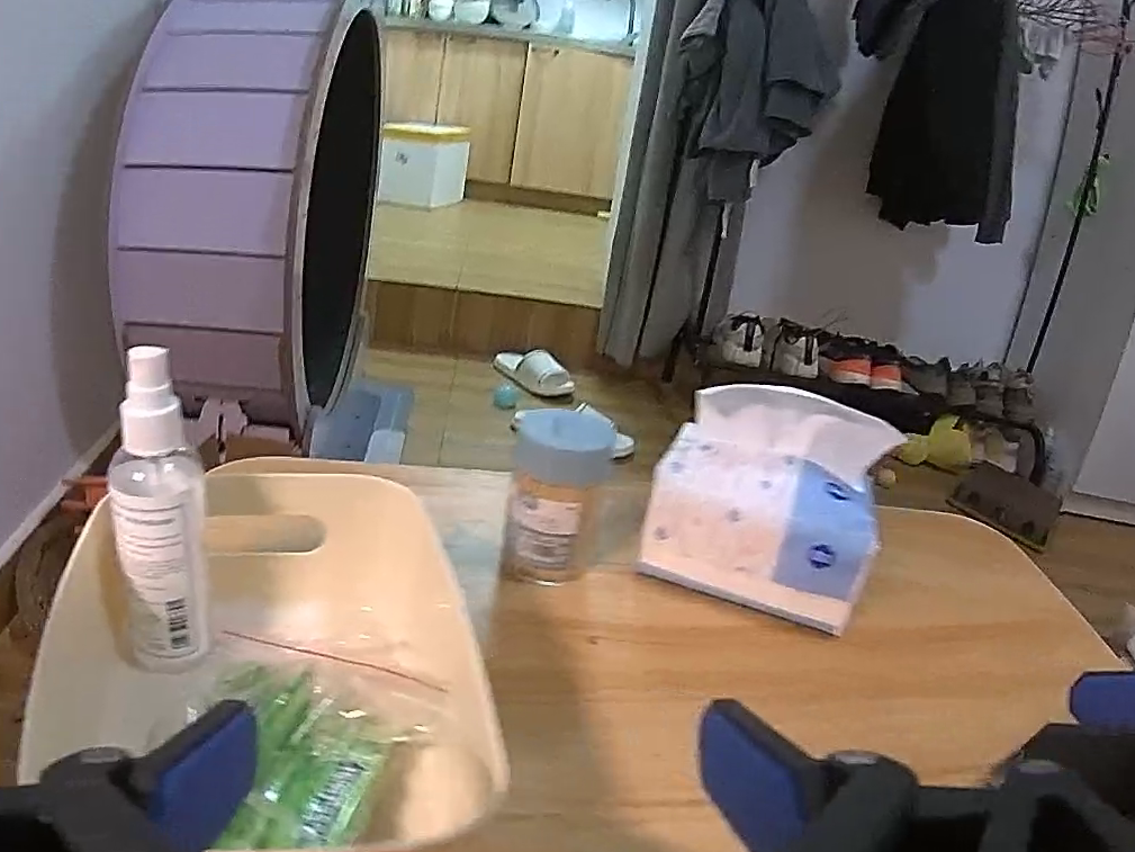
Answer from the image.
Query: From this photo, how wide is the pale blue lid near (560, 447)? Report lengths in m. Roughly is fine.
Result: 0.05 m
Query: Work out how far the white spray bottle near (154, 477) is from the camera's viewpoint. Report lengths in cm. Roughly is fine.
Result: 29 cm
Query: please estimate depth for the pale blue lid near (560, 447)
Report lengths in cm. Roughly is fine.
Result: 39 cm
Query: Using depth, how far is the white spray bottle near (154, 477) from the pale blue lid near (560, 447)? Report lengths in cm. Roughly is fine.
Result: 19 cm
